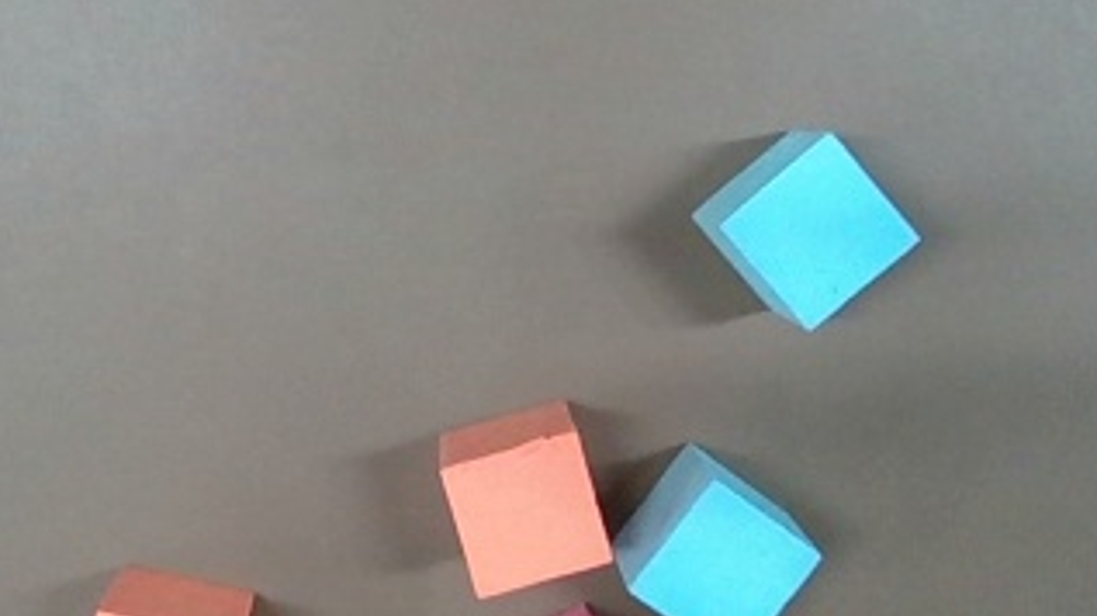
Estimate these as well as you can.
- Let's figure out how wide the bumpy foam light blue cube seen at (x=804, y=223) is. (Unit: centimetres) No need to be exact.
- My estimate is 6 cm.
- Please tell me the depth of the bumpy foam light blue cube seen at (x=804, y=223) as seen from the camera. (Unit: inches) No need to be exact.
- Estimated at 21 in.
